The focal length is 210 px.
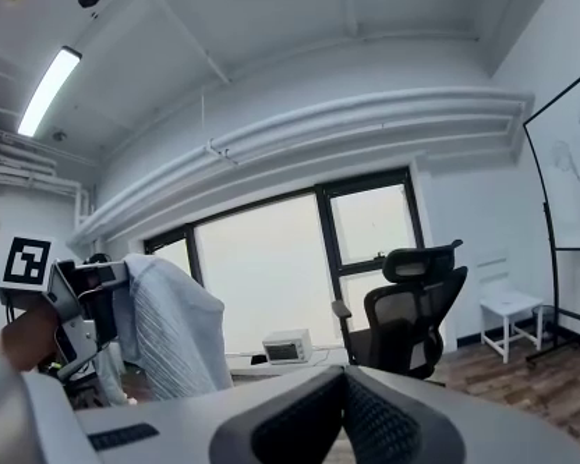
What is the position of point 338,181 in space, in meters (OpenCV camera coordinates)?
(0.466, -0.511, 2.068)

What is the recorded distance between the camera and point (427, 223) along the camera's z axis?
5.034 feet

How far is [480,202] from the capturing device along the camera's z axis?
1.370 m

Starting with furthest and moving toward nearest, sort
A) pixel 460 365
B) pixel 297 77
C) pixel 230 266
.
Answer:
1. pixel 230 266
2. pixel 297 77
3. pixel 460 365

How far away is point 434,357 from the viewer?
0.818 meters

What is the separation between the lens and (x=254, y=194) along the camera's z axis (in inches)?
84.55

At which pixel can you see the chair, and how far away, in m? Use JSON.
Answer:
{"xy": [409, 312], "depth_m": 0.723}

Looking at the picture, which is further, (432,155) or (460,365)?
(432,155)

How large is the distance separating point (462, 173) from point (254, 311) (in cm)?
255.1

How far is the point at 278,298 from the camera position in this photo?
2230 mm

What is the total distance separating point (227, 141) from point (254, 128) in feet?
0.748

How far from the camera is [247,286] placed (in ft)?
7.782

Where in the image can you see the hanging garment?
(170,323)

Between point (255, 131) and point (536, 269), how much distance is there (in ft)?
8.660

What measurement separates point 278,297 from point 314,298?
405 millimetres

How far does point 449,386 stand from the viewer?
91.5 cm

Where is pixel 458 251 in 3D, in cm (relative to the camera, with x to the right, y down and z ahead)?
(139.7, 12.7, 140.2)

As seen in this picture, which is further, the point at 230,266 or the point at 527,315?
the point at 230,266

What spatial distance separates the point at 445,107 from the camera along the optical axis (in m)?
1.252
